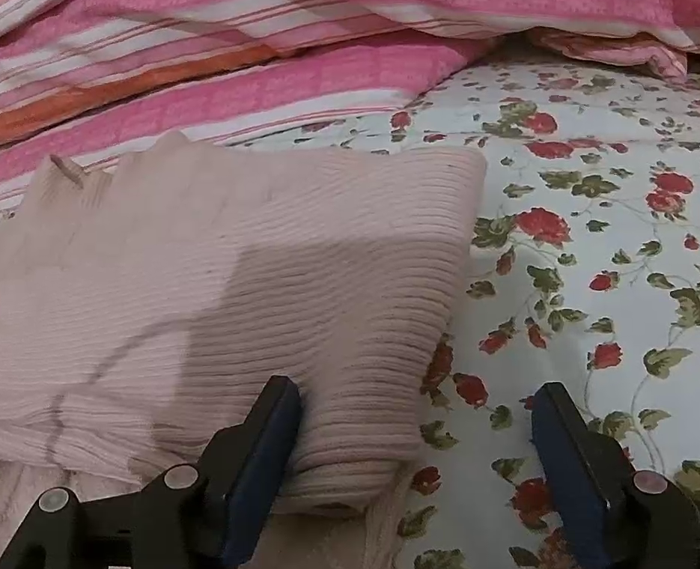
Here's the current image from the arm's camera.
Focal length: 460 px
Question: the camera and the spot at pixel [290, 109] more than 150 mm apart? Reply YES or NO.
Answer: YES

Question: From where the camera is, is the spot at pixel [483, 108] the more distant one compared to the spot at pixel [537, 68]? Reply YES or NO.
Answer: NO

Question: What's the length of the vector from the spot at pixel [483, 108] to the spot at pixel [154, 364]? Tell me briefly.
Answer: The distance is about 221 mm.

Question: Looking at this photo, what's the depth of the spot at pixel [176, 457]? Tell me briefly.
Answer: The depth is 111 mm.

